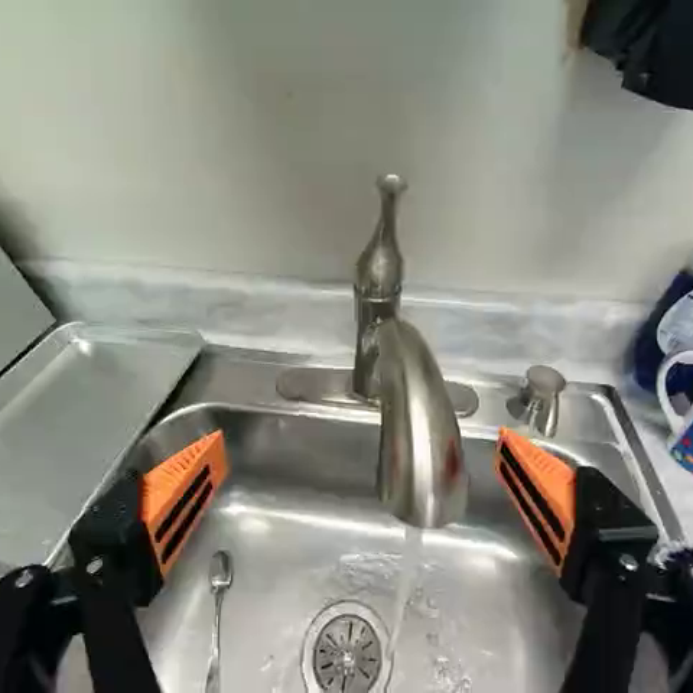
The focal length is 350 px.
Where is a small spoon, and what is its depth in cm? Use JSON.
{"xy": [220, 578], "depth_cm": 47.4}
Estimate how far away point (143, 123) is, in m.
0.358
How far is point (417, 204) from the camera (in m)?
0.377
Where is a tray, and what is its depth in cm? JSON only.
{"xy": [26, 448], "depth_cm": 39.4}
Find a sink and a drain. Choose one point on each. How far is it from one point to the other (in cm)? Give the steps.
Sink: pixel (295, 462), depth ~ 48.4 cm
Drain: pixel (348, 653), depth ~ 43.6 cm
Offset across the image ~ 24.2 cm
Depth offset = 48.4 - 43.6 = 4.8 cm
Total distance = sqrt(offset across the image**2 + depth offset**2) = sqrt(24.2**2 + 4.8**2) = 24.7 cm
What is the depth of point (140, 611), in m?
0.419
